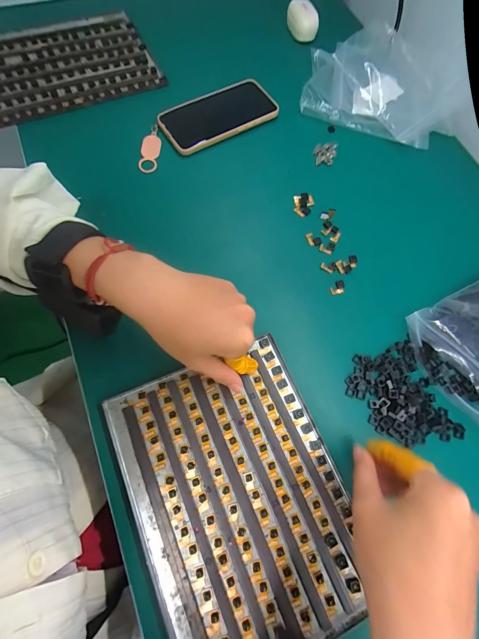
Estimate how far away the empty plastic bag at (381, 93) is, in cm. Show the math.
Edges: (311, 60), (445, 99)
Physical size ≈ 21.2 cm
Size in the image = sqrt((445 - 311)^2 + (99 - 60)^2) = 140 px
Focal length ≈ 290 px
Distance from the camera = focal length * physical size / size in the image = 290 * 21.2 / 140 = 43.9 cm
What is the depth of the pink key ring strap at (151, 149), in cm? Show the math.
Edges: (156, 124), (146, 174)
Physical size ≈ 6.7 cm
Size in the image = sqrt((156 - 146)^2 + (174 - 124)^2) = 51 px
Distance from the camera = focal length * physical size / size in the image = 290 * 6.7 / 51 = 38.1 cm
